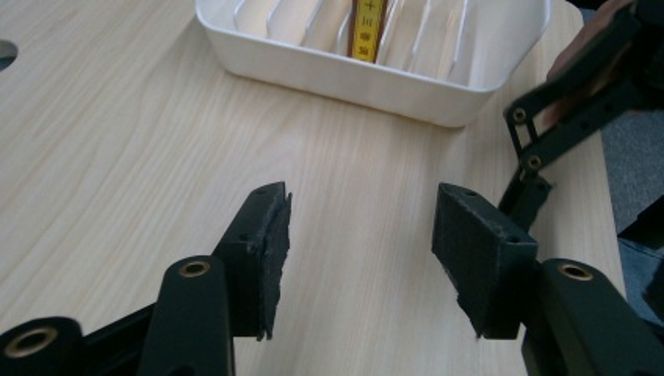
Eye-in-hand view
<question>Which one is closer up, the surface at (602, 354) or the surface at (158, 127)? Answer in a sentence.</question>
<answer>The surface at (602, 354) is nearer.</answer>
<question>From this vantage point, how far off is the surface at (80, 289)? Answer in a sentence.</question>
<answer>That's 202 mm.</answer>
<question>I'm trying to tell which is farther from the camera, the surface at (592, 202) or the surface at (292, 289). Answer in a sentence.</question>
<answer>The surface at (592, 202) is the farther one.</answer>
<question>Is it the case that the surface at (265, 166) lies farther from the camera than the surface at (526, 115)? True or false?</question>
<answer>True.</answer>
